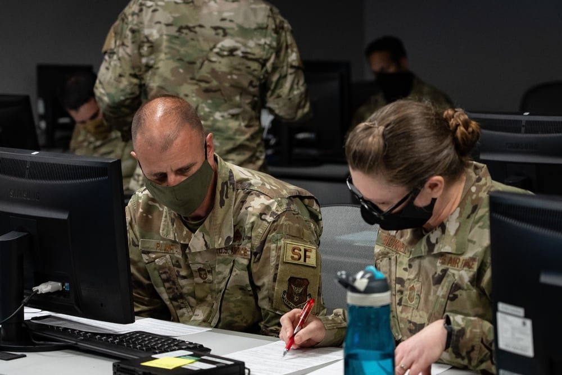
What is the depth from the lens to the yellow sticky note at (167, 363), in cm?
300.2
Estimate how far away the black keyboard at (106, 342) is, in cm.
319.9
